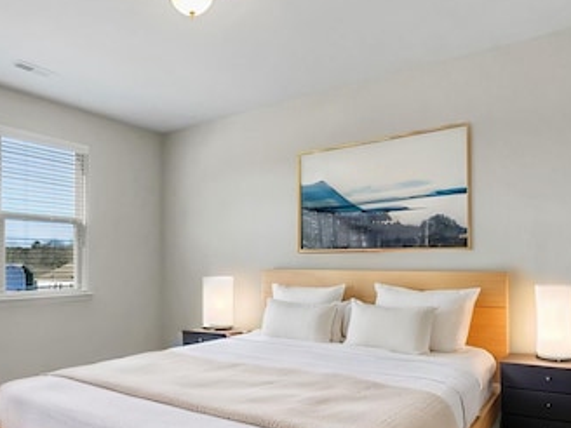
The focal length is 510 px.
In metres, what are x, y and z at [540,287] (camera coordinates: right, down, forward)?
(1.47, 0.46, 3.34)

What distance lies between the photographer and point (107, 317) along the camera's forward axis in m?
4.54

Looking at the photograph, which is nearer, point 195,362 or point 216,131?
point 195,362

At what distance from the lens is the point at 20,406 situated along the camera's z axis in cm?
221

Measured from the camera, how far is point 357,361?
9.98ft

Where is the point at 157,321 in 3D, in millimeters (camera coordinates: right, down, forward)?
(-1365, 1138, 5149)

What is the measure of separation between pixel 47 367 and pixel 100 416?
2.40 m

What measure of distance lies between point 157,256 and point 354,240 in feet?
7.09

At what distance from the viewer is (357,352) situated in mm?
3291

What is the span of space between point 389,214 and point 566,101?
1.26 metres

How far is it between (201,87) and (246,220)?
1283 mm

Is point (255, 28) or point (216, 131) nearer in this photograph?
point (255, 28)

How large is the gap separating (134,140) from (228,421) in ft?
12.2

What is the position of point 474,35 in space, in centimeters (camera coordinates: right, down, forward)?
(114, -110, 358)

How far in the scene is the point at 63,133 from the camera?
14.0 feet

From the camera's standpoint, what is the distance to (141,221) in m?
5.04

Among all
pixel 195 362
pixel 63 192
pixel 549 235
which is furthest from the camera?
pixel 63 192

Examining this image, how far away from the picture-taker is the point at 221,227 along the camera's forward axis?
487cm

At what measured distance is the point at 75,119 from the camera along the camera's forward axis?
4.38 metres

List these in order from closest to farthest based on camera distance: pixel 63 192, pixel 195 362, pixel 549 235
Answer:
1. pixel 195 362
2. pixel 549 235
3. pixel 63 192

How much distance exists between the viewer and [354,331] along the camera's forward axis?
3.50 m

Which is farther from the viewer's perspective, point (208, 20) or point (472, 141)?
point (472, 141)

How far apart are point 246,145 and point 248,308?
1.52 m
